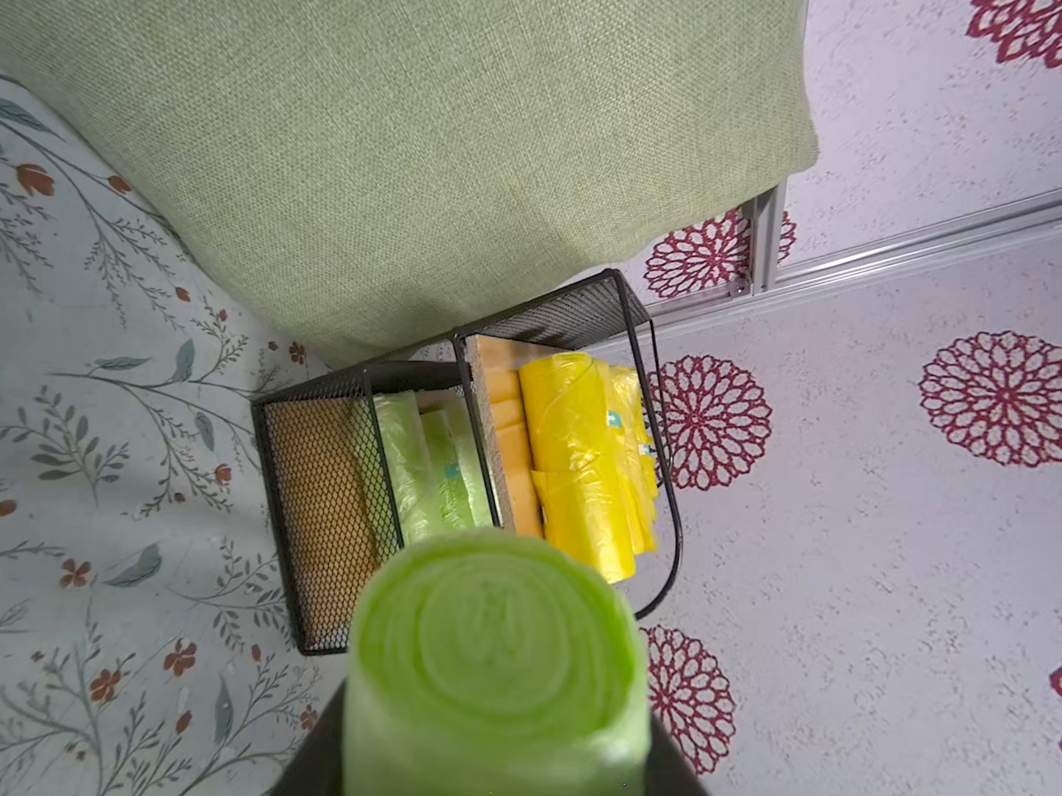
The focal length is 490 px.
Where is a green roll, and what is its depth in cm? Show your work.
Location: (499, 661)
Edge pixels: (347, 685), (646, 685)
Apparent span = 646 - 347 = 299 px
True span ~ 3.8 cm
Distance from the camera = focal length * true span / apparent span = 490 * 3.8 / 299 = 6.2 cm
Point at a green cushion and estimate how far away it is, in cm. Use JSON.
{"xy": [401, 140], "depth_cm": 22.4}
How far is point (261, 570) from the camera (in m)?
0.307
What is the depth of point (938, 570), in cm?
59.0
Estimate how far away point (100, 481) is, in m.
0.235
